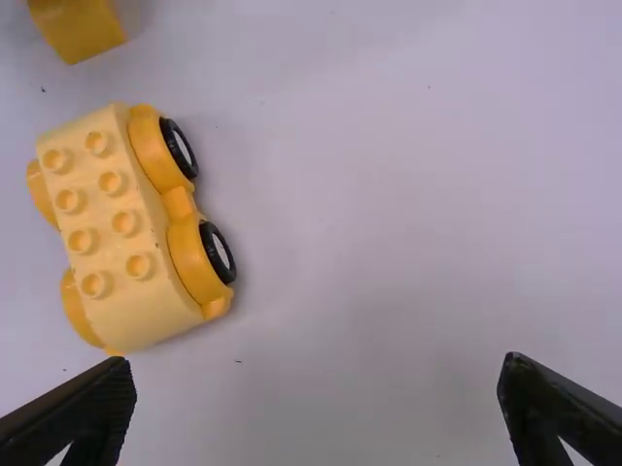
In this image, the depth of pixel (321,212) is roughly 17 centimetres.
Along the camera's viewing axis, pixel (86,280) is 13 centimetres out.
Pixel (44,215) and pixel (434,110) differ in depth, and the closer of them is pixel (44,215).
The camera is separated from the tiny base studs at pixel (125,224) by 13 centimetres.
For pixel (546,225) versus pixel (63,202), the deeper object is pixel (546,225).
